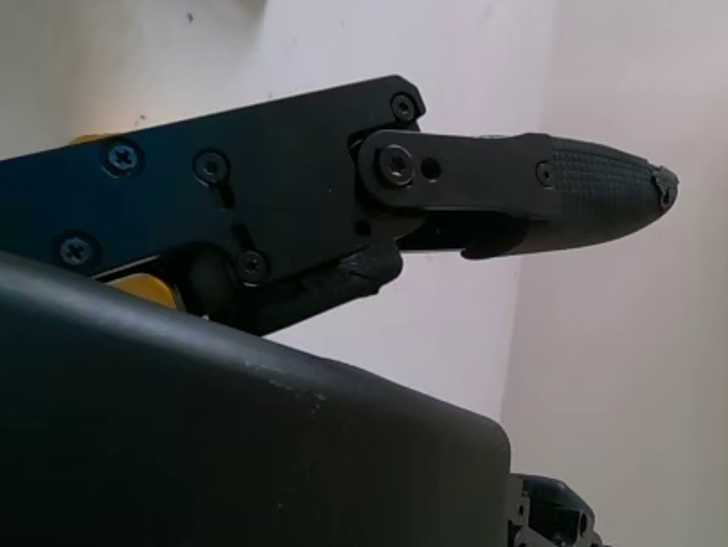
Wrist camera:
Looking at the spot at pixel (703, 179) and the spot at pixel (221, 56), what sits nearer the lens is the spot at pixel (221, 56).
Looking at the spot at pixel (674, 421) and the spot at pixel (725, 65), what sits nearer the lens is the spot at pixel (674, 421).
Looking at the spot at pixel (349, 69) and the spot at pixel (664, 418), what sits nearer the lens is the spot at pixel (349, 69).
